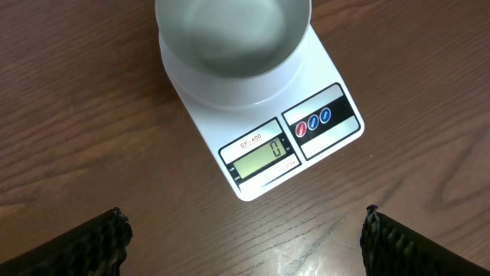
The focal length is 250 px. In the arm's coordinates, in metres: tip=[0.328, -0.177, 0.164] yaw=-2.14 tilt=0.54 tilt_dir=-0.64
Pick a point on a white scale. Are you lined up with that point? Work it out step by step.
White scale: at (272, 130)
Where the gripper would land: (238, 184)
Offset right in the picture: about 0.033 m
Offset up in the picture: about 0.053 m
Picture right, in the arm's axes = (cos(yaw), sin(yaw)) = (cos(-2.14), sin(-2.14)) = (-0.539, -0.842)
Picture up, in the arm's axes = (-sin(yaw), cos(yaw)) = (0.842, -0.539)
Move = offset right * picture right + offset up * picture up = 0.033 * (-0.539, -0.842) + 0.053 * (0.842, -0.539) = (0.027, -0.056) m
Target = tip + move = (0.328, -0.177) + (0.027, -0.056) = (0.355, -0.233) m
Length of the move = sqrt(0.027^2 + (-0.056)^2) = 0.062 m
Lined up (within 0.02 m)? 0.062 >= 0.02, so no
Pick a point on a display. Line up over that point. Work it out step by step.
Display: at (269, 152)
Where the gripper would land: (238, 184)
Offset right in the picture: about 0.031 m
Offset up in the picture: about 0.032 m
Picture right, in the arm's axes = (cos(yaw), sin(yaw)) = (cos(-2.14), sin(-2.14)) = (-0.539, -0.842)
Picture up, in the arm's axes = (-sin(yaw), cos(yaw)) = (0.842, -0.539)
Move = offset right * picture right + offset up * picture up = 0.031 * (-0.539, -0.842) + 0.032 * (0.842, -0.539) = (0.010, -0.043) m
Target = tip + move = (0.328, -0.177) + (0.010, -0.043) = (0.338, -0.220) m
Length of the move = sqrt(0.010^2 + (-0.043)^2) = 0.044 m
Lined up before moving (within 0.02 m)? 0.044 >= 0.02, so no
